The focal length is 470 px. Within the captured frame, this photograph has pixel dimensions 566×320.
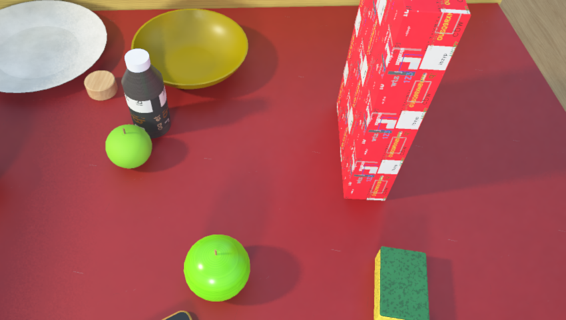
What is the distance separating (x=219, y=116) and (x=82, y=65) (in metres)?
0.239

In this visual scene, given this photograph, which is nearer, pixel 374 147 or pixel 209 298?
pixel 209 298

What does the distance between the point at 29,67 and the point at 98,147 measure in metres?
0.208

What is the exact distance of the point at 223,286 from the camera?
518mm

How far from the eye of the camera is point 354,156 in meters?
0.602

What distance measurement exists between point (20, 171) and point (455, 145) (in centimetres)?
63.3

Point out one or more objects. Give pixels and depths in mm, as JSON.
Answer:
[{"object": "box", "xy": [391, 85], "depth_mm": 482}, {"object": "bottle", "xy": [145, 94], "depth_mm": 626}, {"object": "cylinder", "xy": [101, 85], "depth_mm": 725}, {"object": "bowl", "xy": [192, 47], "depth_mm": 817}]

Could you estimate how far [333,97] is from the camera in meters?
0.774

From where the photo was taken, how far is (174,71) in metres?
0.780

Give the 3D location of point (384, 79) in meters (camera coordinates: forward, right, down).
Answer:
(0.474, 0.102, -0.081)

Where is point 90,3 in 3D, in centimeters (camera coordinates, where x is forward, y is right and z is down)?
(85.7, -34.8, -28.4)

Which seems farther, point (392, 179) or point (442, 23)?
point (392, 179)

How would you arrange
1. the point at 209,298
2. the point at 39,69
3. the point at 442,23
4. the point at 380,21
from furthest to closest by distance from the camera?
the point at 39,69
the point at 209,298
the point at 380,21
the point at 442,23

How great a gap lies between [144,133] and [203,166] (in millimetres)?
94

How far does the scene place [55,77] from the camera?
0.747m

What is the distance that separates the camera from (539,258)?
2.052ft

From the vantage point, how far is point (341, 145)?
0.702 m

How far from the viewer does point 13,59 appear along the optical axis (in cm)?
77.1
